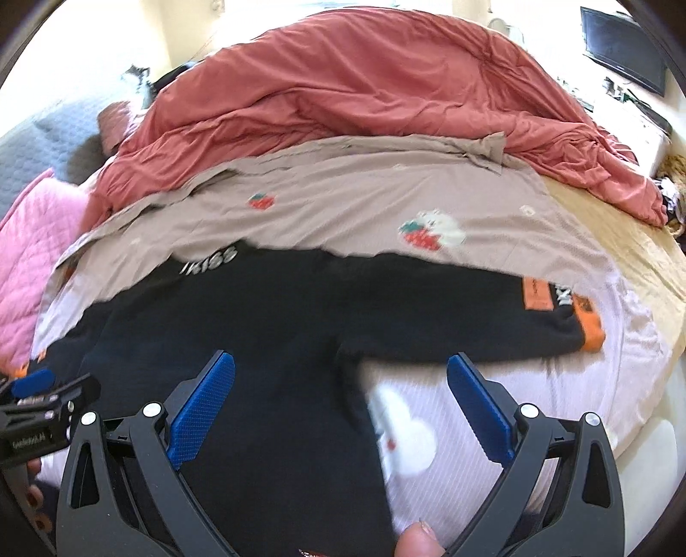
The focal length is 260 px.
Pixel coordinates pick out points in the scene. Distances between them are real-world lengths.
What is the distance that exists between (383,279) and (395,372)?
0.11 meters

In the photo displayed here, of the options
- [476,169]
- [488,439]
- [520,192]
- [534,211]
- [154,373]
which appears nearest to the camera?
[488,439]

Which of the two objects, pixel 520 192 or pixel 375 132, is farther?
pixel 375 132

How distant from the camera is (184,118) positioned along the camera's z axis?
0.50 meters

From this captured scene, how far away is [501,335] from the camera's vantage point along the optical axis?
240mm

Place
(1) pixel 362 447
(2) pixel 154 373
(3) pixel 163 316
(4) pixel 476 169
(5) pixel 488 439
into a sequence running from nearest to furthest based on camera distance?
(5) pixel 488 439, (1) pixel 362 447, (2) pixel 154 373, (3) pixel 163 316, (4) pixel 476 169

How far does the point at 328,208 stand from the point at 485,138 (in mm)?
427

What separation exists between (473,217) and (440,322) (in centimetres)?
20.8

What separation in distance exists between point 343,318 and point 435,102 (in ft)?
1.91

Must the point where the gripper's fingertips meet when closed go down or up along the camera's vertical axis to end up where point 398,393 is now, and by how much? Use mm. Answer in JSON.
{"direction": "down", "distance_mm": 66}

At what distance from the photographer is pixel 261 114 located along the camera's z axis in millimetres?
512

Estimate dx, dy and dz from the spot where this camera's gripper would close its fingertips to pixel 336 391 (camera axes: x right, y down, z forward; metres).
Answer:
(-0.005, 0.065, 0.100)

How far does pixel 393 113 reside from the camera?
1.684ft

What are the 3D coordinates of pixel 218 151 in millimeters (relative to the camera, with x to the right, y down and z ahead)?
(-300, -320, 541)

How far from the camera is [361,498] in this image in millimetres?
158

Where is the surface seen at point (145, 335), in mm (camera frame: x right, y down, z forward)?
(-266, 73, 284)

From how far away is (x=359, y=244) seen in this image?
0.36m

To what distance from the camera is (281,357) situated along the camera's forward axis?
0.847 feet

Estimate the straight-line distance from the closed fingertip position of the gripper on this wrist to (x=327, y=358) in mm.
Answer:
128

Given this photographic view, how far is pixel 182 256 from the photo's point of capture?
1.264 ft

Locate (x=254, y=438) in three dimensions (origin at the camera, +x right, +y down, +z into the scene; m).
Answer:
(-0.078, 0.144, 0.201)

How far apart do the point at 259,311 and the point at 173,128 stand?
60.9 centimetres

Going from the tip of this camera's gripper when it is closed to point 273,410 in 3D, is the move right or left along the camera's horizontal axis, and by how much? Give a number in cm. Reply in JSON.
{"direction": "left", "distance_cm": 6.4}

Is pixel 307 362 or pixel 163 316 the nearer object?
pixel 307 362

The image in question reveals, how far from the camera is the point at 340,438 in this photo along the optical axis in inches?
7.86

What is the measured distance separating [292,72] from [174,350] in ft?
2.07

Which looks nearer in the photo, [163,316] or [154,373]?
[154,373]
